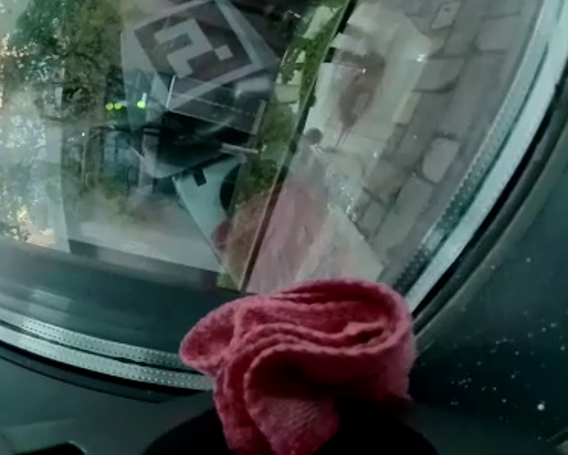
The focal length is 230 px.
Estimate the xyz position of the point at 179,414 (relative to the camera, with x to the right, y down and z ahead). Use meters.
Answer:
(-0.032, 0.054, 0.051)

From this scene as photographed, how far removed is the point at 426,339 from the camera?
0.090 m

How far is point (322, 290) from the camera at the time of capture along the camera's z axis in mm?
79

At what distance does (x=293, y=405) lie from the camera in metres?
0.054

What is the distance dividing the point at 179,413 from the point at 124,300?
147 millimetres

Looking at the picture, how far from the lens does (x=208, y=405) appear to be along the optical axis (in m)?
0.059

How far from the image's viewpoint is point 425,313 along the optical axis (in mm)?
96

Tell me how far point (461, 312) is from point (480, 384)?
3.2cm

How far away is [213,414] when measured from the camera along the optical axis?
0.056 m

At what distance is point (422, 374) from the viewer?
0.084m

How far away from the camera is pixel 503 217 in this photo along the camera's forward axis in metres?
0.074

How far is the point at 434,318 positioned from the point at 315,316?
6.6 centimetres

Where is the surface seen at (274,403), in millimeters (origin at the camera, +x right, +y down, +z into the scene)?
(-3, 49, 53)

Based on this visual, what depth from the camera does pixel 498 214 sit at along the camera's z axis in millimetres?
76

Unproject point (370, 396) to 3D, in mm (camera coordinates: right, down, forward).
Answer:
(29, 57, 62)

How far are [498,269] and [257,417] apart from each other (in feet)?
0.344
